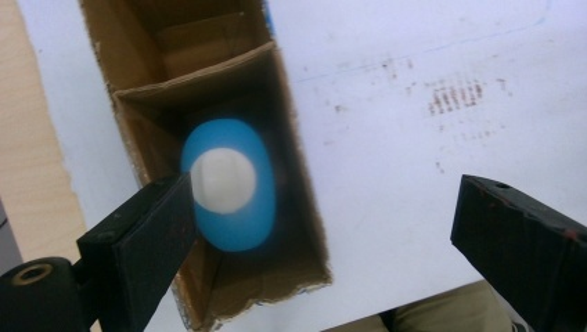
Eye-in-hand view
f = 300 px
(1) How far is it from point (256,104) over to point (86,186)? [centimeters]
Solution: 21.2 cm
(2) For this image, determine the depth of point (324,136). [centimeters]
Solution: 35.6 cm
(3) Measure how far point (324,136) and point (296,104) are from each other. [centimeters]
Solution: 4.9 cm
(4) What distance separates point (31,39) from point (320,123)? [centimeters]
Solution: 32.4 cm
